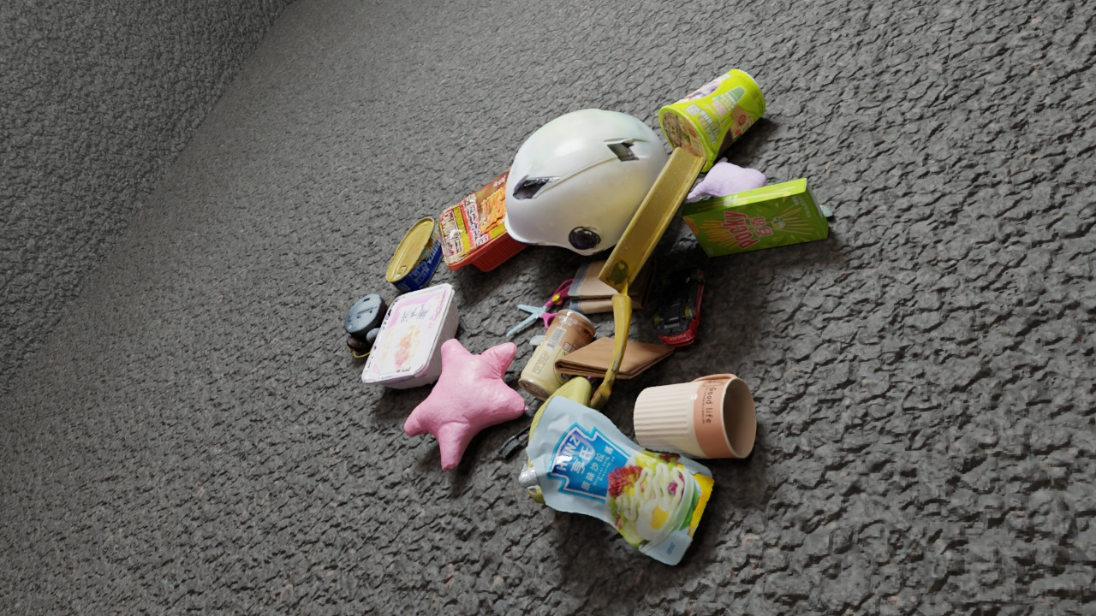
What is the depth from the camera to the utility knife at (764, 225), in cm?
101.0
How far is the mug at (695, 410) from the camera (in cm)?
84.8
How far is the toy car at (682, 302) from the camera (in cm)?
97.5
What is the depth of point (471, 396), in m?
1.029
